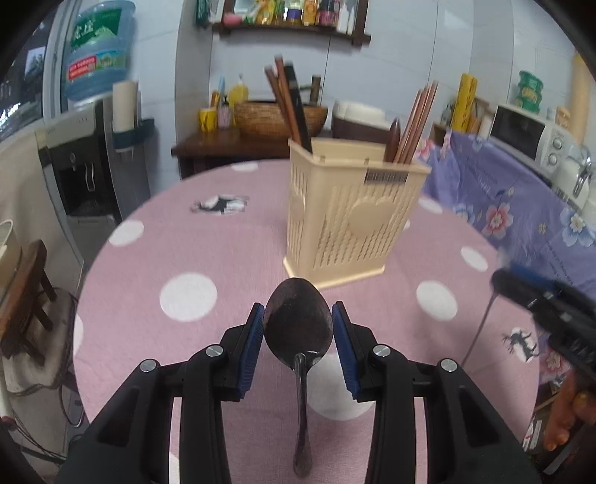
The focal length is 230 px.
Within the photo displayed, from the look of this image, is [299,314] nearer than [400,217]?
Yes

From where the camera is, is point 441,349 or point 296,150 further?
point 441,349

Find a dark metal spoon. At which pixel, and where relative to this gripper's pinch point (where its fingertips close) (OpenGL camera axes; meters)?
(298, 335), offset (0.000, -0.007, 0.023)

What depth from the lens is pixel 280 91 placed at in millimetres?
167

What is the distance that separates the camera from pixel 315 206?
0.188 meters

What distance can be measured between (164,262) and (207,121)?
886mm

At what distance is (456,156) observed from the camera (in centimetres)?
88.4

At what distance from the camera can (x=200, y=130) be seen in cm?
90.6

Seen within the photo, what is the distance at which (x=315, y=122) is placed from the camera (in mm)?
757

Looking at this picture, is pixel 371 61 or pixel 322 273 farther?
pixel 371 61

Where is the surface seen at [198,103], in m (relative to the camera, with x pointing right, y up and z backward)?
(-0.464, 0.677, -0.824)

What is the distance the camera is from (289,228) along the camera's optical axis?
25.7 cm

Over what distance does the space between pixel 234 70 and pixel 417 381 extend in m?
1.288

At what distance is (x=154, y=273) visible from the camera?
0.253 metres

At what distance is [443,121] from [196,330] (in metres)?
1.521

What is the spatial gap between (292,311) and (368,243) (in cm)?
16.5

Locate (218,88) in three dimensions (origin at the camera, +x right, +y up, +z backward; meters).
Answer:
(-0.396, 0.801, -0.875)

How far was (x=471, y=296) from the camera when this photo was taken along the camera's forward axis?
27.9cm

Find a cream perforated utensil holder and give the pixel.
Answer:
[350, 223]
